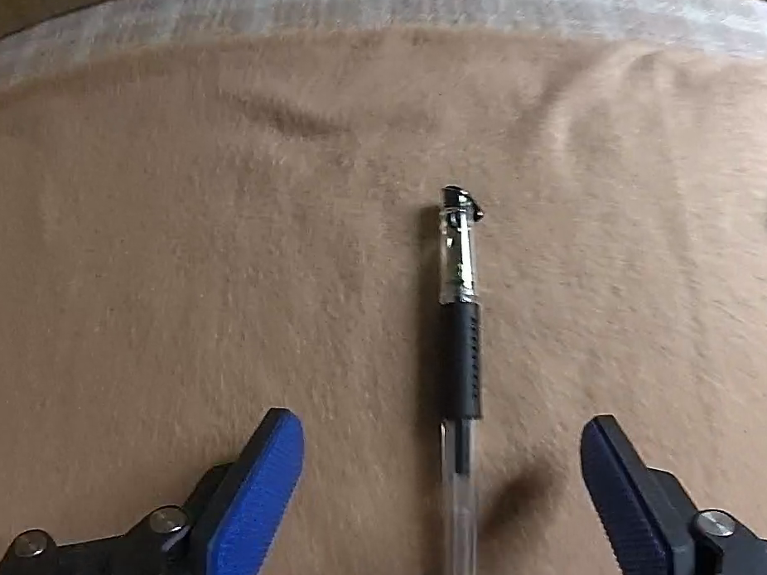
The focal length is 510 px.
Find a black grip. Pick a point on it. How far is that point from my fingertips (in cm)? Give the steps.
Where the fingertips would meet: pixel (441, 414), depth ≈ 13.1 cm
Black grip: pixel (460, 399), depth ≈ 13.1 cm
Ahead = object depth − fingertip depth = 13.1 − 13.1 = 0.0 cm
Right of the fingertips ≈ 0.5 cm
Down from the fingertips ≈ -0.4 cm
Straight-line distance = √(ahead² + right² + down²) = √(0.0² + 0.5² + (-0.4)²) = 0.6 cm
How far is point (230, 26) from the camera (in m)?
0.185
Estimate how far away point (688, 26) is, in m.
0.193
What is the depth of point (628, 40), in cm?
18.7
